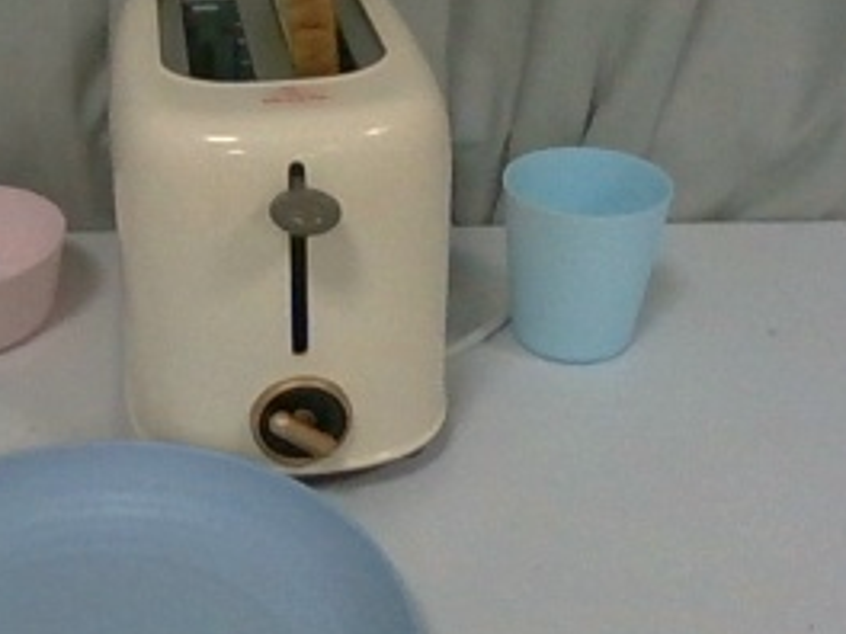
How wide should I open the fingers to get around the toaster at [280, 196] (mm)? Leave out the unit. 125
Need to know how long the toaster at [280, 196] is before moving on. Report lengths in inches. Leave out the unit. 7.2
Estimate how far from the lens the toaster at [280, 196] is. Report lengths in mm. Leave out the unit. 443
